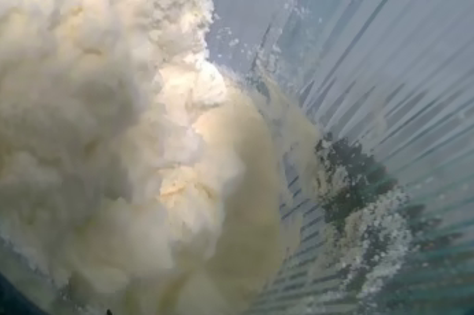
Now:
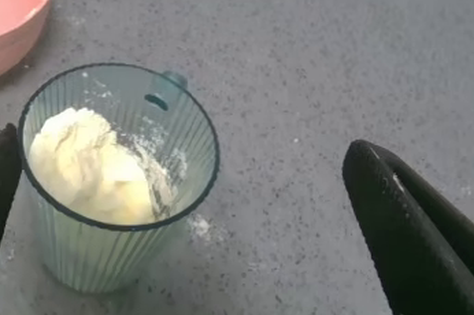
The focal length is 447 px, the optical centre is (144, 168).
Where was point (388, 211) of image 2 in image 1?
on the gripper
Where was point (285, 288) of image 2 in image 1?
out of view
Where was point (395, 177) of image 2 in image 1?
on the gripper
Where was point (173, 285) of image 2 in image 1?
out of view
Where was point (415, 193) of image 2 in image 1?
on the gripper
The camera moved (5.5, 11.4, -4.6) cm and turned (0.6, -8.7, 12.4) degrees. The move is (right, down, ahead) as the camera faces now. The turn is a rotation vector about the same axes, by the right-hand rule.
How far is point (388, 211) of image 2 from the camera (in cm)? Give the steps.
Match in image 1: it moves with the camera, so can't triangulate
Depth ≈ 9.9 cm
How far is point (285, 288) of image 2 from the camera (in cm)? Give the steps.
Match in image 1: out of view, so can't triangulate
Depth ≈ 28.1 cm
